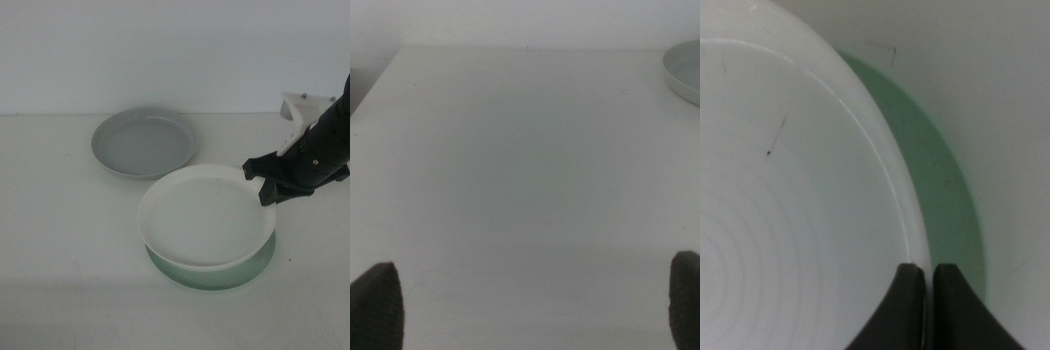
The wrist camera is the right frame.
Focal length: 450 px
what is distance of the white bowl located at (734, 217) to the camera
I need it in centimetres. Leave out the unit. 15.4
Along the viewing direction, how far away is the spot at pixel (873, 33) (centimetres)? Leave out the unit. 18.6
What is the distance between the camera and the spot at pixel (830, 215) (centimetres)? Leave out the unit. 14.7
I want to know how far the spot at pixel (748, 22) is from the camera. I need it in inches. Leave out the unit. 5.9
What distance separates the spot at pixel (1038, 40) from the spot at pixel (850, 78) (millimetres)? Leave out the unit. 72
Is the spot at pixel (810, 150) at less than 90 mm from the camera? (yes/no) No
